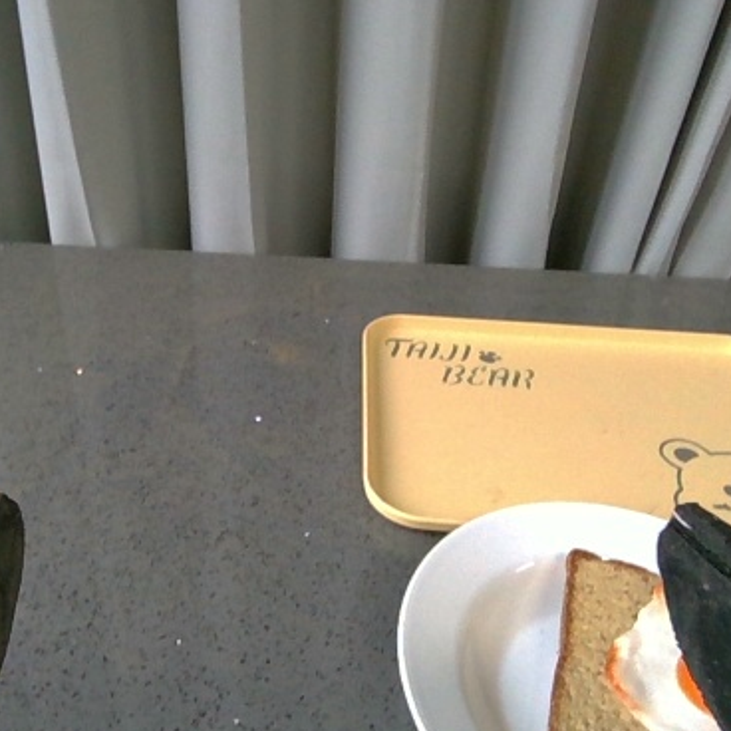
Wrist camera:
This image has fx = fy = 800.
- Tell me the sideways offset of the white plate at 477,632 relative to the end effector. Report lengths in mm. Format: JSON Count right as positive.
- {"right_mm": 90}
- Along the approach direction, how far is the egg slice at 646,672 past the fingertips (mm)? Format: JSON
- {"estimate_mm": 135}
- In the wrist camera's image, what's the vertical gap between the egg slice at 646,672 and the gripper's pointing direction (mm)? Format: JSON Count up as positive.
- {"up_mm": -201}
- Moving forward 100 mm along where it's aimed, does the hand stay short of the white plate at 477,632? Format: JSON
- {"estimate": true}
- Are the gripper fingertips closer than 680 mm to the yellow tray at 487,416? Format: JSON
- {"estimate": true}
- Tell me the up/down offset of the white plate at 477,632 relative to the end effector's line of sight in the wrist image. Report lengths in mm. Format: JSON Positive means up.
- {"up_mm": -222}
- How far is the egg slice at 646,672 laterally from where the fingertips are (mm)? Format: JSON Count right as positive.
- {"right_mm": 146}
